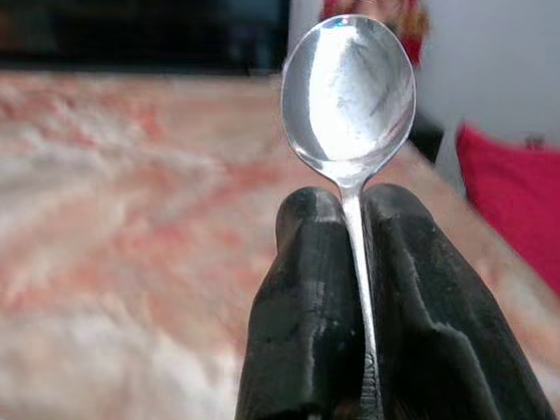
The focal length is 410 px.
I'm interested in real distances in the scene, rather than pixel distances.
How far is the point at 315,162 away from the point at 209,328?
199 millimetres

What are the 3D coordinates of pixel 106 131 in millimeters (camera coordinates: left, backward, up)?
(235, -544, 106)

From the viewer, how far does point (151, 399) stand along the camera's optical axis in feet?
0.760

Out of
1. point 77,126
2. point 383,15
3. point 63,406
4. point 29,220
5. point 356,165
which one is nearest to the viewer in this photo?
point 356,165

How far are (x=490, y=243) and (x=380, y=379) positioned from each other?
0.372 metres

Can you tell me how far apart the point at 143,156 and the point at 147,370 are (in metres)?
0.305

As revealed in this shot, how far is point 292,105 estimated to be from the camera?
0.394 feet

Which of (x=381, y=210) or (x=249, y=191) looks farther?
(x=249, y=191)

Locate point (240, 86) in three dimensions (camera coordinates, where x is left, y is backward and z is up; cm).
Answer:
(8.1, -82.5, 25.5)

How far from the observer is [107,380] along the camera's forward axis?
0.785 ft

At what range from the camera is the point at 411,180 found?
495 millimetres

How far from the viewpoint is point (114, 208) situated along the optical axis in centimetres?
39.3

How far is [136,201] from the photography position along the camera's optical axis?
406 mm

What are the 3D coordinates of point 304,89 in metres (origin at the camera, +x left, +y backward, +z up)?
(-0.007, -0.120, 0.036)

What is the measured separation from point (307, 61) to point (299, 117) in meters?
0.018

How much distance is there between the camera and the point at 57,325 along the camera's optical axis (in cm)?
27.1

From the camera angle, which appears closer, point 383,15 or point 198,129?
point 198,129

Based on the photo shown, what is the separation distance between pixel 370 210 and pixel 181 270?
26.3 centimetres

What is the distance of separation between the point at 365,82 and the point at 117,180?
379mm

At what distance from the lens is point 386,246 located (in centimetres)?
7.2

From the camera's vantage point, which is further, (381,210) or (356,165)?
(356,165)

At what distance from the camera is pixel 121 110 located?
0.619 m

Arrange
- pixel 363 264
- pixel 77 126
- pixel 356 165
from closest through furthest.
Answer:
pixel 363 264, pixel 356 165, pixel 77 126
